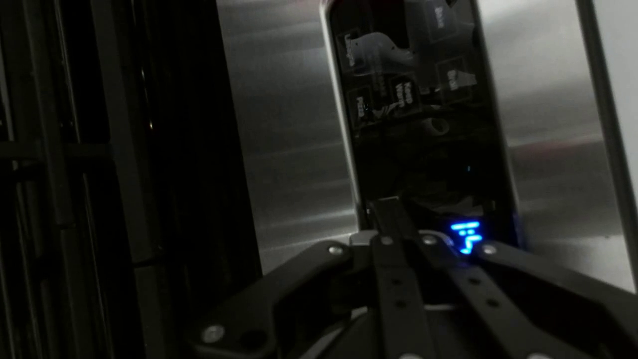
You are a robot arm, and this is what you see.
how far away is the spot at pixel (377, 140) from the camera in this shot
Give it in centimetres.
17.4 cm.
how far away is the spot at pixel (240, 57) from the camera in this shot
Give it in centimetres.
20.0 cm.
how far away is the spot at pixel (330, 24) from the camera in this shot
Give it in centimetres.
18.1 cm.
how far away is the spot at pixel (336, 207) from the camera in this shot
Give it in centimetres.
18.2 cm.
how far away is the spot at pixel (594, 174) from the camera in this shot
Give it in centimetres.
13.7 cm.
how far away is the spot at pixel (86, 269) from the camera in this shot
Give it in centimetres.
20.8 cm.
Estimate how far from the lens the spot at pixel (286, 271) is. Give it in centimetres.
10.8 cm.
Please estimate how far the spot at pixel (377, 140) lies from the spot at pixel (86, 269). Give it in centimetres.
17.8 cm.
